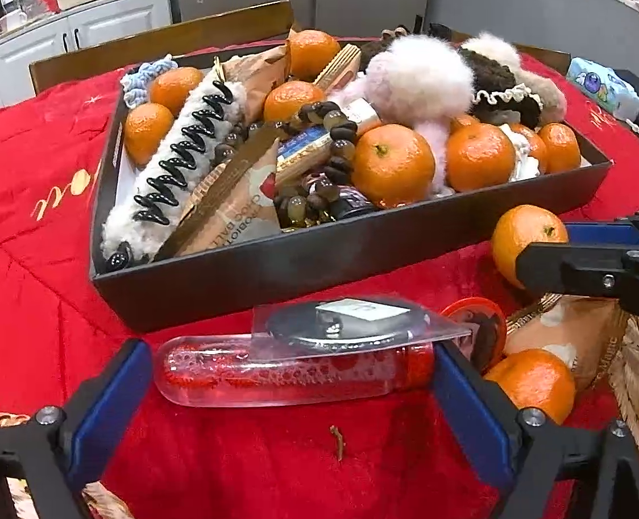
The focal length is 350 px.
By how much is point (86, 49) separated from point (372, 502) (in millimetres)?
690

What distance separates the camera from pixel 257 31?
0.57 meters

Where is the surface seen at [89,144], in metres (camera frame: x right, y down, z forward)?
(-0.177, -0.089, 0.216)

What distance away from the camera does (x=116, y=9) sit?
38.79 inches

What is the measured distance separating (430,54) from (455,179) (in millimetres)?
70

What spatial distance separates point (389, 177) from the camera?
0.478 feet

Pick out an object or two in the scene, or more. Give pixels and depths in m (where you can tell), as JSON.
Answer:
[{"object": "round disc", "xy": [346, 326], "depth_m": 0.114}, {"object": "blue tissue pack", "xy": [602, 87]}, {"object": "clear bottle", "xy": [289, 377]}, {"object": "red round lid", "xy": [477, 332], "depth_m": 0.120}]

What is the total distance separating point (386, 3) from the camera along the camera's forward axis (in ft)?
3.34

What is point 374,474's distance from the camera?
106mm

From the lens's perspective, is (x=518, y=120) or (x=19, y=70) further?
(x=19, y=70)

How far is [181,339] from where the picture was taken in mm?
112

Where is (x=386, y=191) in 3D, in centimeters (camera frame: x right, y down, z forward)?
(2.9, -2.9, 14.8)

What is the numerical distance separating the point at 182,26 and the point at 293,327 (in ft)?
2.12

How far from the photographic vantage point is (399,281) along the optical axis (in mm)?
161

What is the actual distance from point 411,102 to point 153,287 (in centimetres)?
15.2

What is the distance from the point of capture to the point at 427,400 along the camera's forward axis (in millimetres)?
124

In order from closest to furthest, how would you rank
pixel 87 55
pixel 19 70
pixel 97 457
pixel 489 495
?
pixel 97 457, pixel 489 495, pixel 87 55, pixel 19 70
